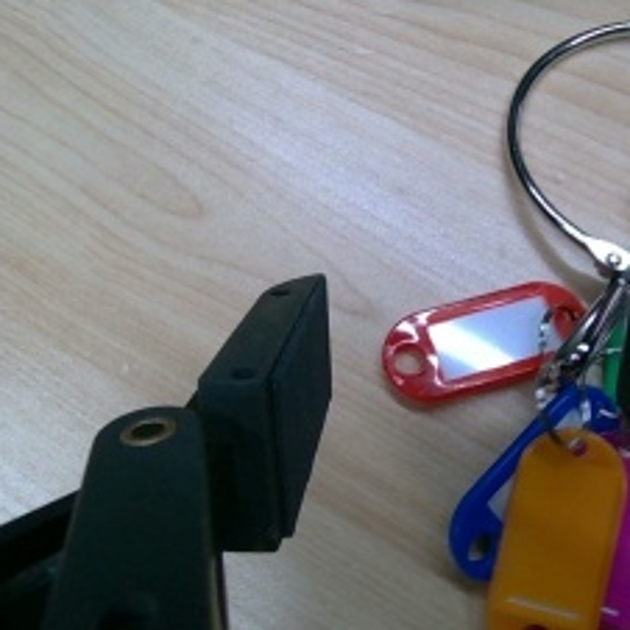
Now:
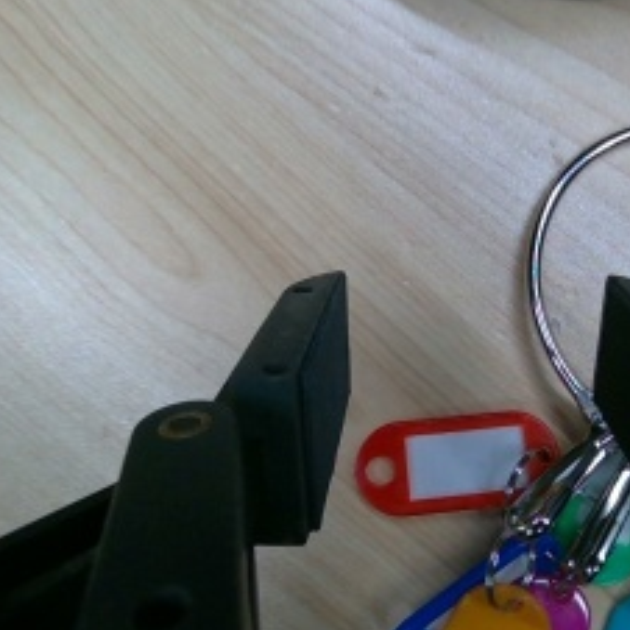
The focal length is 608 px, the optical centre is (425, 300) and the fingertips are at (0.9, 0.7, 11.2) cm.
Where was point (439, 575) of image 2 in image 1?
[478, 458]
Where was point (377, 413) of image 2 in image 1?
[394, 311]
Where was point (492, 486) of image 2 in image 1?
[522, 355]
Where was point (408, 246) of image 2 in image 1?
[396, 160]
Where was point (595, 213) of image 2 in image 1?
[561, 111]
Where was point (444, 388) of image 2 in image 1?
[456, 278]
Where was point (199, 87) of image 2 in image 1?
[189, 67]
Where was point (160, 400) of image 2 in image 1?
[180, 329]
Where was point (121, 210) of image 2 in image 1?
[127, 171]
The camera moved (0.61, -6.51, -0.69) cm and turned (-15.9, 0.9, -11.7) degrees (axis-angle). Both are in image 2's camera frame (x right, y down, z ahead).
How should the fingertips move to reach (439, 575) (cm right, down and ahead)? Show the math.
Same point in image 1: (478, 458)
Lens distortion: small
Corrected for the turn = (478, 458) rotated by (15.9, -0.9, 11.7) degrees = (452, 293)
Shift in y = 293 - 575 = -282 px
Pixels from centre = 293 - 300 = -7 px
Depth = (focal length * move down - pixels from centre * move ahead) / shift = (608 * (-6.51) - (-7) * (-0.69)) / (-282) = (-3958.08 - 4.83) / (-282) = -3962.91 / (-282) = 14.1 cm
Right of the camera = (x - centre x) * depth / focal length = (439 - 425) * 14.1 / 608 = 0.3 cm
Down from the camera = (y - centre y) * depth / focal length = (575 - 300) * 14.1 / 608 = 6.4 cm
Offset = (right, down, depth) - fingertips = (0.3, 6.4, 14.1) - (0.9, 0.7, 11.2) = (-0.6, 5.7, 2.9) cm
If I closed now, would that point be between the fingertips? no
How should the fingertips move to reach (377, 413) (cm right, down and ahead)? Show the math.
Same point in image 1: (394, 311)
Lens distortion: small
Corrected for the turn = (394, 311) rotated by (15.9, -0.9, 11.7) degrees = (399, 132)
Shift in y = 132 - 413 = -281 px
Pixels from centre = 132 - 300 = -168 px
Depth = (focal length * move down - pixels from centre * move ahead) / shift = (608 * (-6.51) - (-168) * (-0.69)) / (-281) = (-3958.08 - 115.92) / (-281) = -4074 / (-281) = 14.5 cm
Right of the camera = (x - centre x) * depth / focal length = (377 - 425) * 14.5 / 608 = -1.1 cm
Down from the camera = (y - centre y) * depth / focal length = (413 - 300) * 14.5 / 608 = 2.7 cm
Offset = (right, down, depth) - fingertips = (-1.1, 2.7, 14.5) - (0.9, 0.7, 11.2) = (-2.0, 2.0, 3.3) cm
If I closed now, would that point be between the fingertips? no
